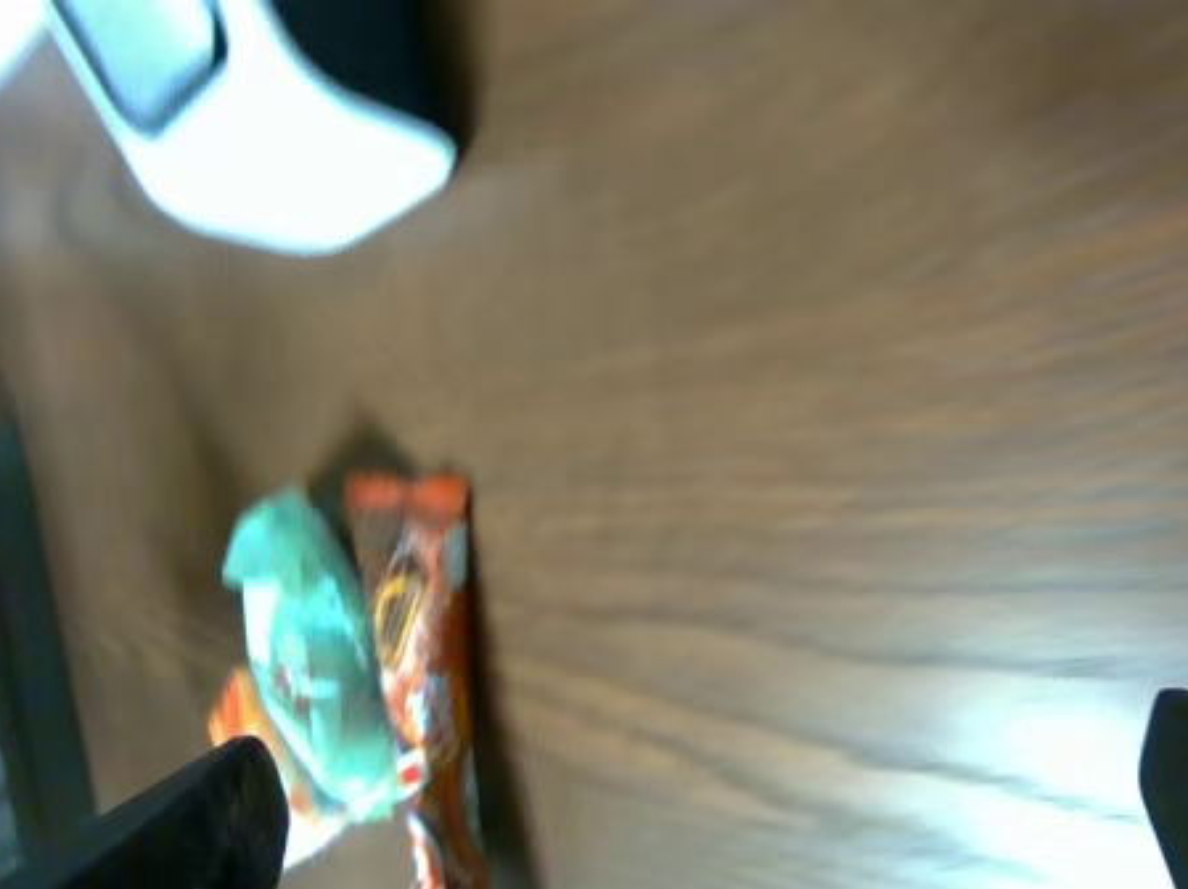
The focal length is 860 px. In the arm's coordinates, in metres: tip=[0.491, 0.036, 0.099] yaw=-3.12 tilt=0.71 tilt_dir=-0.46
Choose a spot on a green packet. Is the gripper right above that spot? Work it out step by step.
Green packet: pixel (289, 570)
Where the gripper would land: (996, 593)
Offset right in the image ≈ -0.220 m
Offset up in the image ≈ -0.022 m, ignoring height (the point only appears above the landing spot because of the viewpoint)
Image right, in the arm's axes = (cos(yaw), sin(yaw)) = (cos(-3.12), sin(-3.12)) = (-1.000, -0.022)
Image up, in the arm's axes = (-sin(yaw), cos(yaw)) = (0.022, -1.000)
Move = offset right × image right + offset up × image up = -0.220 × (-1.000, -0.022) + (-0.022) × (0.022, -1.000) = (0.220, 0.027) m
Target = tip + move = (0.491, 0.036) + (0.220, 0.027) = (0.711, 0.063) m
Distance to move = √(0.220² + 0.027²) = 0.222 m
Lined up (within 0.02 m)? 0.222 ≥ 0.02, so no
